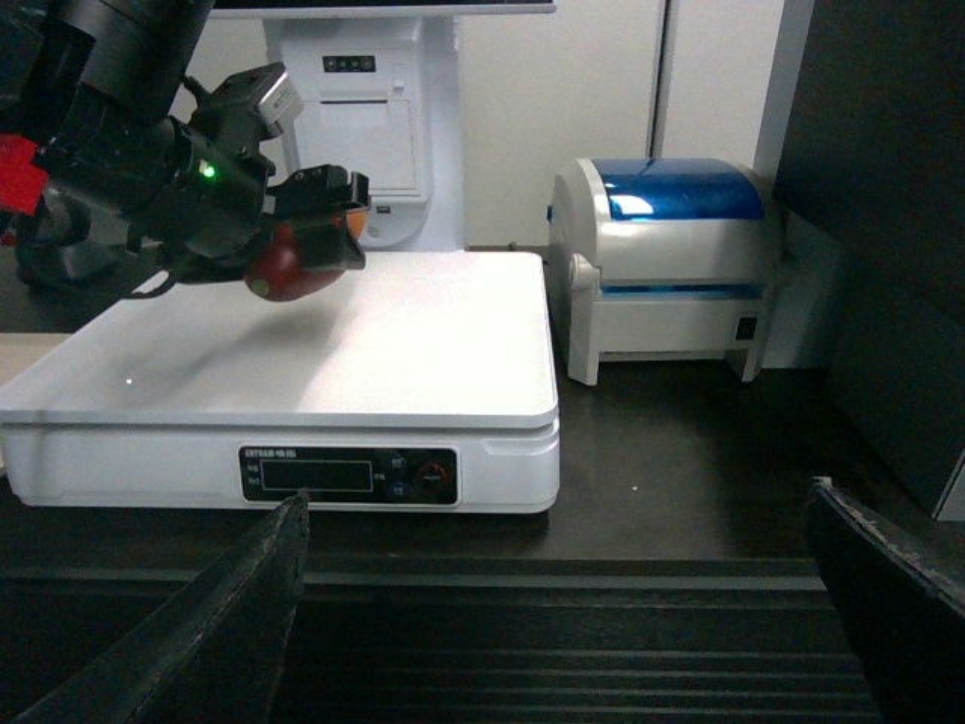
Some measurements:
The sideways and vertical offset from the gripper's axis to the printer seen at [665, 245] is 121 mm to the right and 83 mm down.
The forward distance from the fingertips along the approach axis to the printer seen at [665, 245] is 394 mm.
